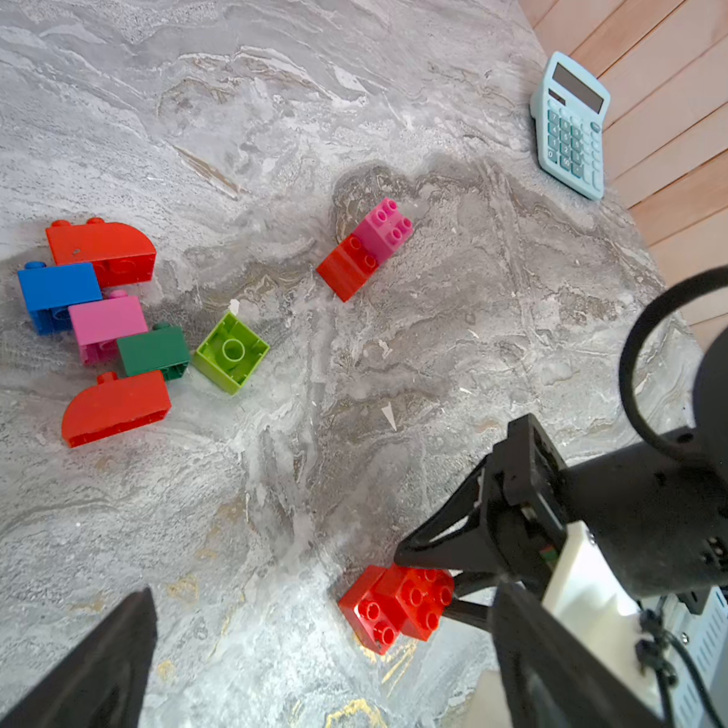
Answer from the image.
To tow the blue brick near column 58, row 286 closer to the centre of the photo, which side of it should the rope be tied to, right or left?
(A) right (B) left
A

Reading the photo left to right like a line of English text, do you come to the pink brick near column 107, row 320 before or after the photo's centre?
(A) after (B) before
B

